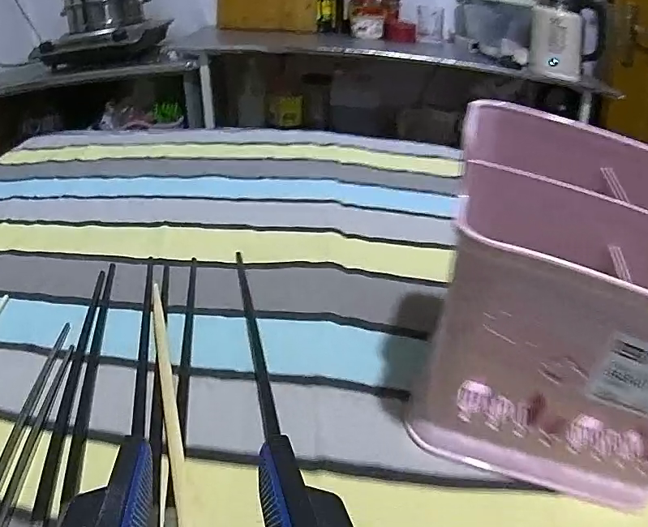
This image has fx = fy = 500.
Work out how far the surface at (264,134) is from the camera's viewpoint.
58.9 centimeters
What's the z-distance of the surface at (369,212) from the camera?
42.0 centimeters
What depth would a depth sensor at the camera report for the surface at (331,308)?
30.6 centimeters
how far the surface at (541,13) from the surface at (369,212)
103.9 centimeters
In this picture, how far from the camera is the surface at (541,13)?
107.3 centimeters
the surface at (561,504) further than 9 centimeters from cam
yes
